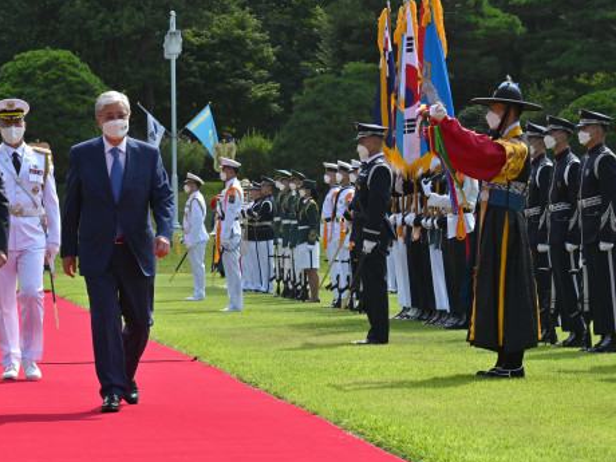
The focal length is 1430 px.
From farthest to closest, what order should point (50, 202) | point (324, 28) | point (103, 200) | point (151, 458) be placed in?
1. point (324, 28)
2. point (50, 202)
3. point (103, 200)
4. point (151, 458)

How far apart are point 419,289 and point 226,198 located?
4.88 metres

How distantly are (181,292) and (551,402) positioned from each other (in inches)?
695

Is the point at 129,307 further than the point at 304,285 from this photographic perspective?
No

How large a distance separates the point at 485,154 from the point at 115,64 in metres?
43.3

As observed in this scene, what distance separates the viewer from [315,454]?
23.8 feet

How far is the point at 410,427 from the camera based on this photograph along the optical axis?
8000 mm

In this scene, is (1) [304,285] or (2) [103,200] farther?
(1) [304,285]

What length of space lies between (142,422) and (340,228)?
12666mm

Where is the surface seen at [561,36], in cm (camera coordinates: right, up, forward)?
(816, 625, 4613)

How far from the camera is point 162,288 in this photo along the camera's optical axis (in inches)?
1111

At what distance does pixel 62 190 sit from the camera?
49.6 meters

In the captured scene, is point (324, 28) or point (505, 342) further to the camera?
point (324, 28)

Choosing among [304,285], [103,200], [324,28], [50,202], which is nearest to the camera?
[103,200]

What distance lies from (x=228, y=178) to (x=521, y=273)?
12392 millimetres

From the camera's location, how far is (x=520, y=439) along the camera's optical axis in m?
7.62

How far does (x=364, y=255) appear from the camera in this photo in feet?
44.9

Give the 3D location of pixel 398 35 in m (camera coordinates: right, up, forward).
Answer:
(1.20, 2.59, 18.98)

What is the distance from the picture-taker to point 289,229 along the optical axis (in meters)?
24.9

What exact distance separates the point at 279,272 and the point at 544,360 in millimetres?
14350

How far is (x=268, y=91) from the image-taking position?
5536 cm

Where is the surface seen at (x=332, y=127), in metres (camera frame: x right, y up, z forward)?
(0.76, 3.16, 43.91)

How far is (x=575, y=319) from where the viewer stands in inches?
539
